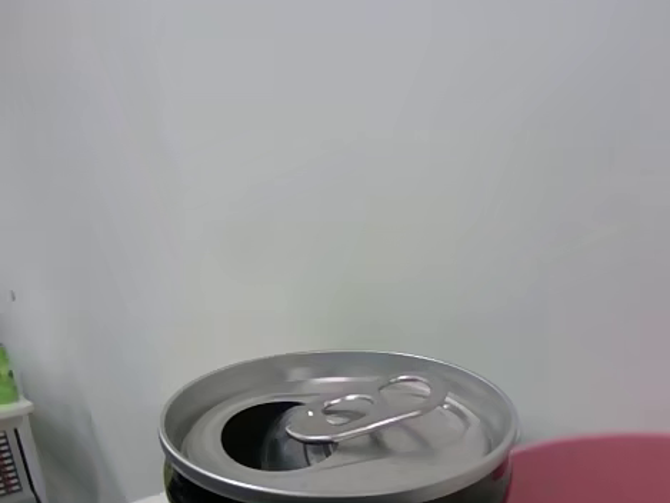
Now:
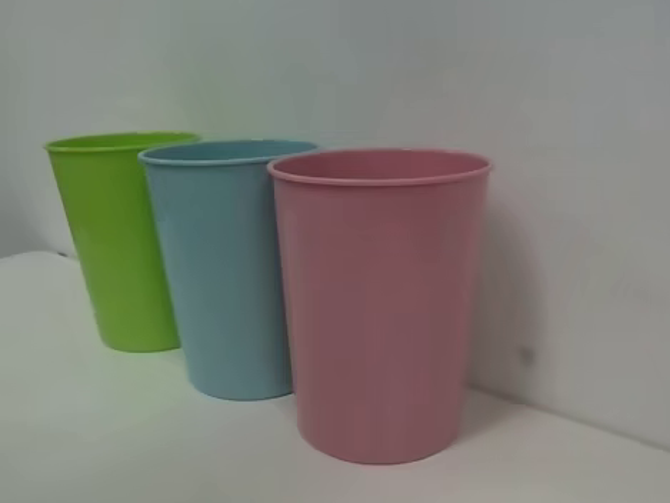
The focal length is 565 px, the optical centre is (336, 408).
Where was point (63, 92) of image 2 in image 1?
[214, 340]
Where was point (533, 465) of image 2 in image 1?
out of view
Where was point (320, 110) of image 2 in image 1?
[505, 363]
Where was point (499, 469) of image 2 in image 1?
out of view
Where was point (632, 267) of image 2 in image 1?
out of view
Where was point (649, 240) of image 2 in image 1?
out of view
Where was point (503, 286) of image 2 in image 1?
out of view
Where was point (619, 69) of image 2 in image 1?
out of view
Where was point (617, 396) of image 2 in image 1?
out of view
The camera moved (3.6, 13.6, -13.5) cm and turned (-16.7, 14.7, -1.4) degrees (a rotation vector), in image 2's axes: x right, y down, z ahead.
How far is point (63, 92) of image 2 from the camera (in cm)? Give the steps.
In image 1: (214, 340)
Lens distortion: too large to triangulate
Estimated depth: about 79.3 cm
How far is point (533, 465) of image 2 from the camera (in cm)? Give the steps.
In image 1: out of view, so can't triangulate
Estimated depth: about 45.6 cm
